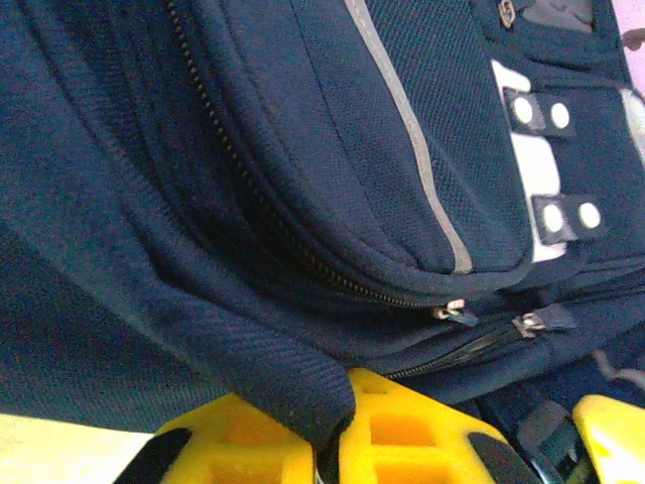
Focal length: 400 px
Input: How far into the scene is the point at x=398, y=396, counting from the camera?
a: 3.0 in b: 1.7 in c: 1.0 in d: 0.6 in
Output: a
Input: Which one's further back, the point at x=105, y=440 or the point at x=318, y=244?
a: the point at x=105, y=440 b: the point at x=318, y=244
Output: a
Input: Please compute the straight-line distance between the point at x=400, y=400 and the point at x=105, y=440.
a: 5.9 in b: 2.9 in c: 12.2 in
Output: a
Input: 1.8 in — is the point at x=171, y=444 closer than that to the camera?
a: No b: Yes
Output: a
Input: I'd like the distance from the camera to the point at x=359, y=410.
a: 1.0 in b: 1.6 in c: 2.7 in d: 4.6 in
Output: c
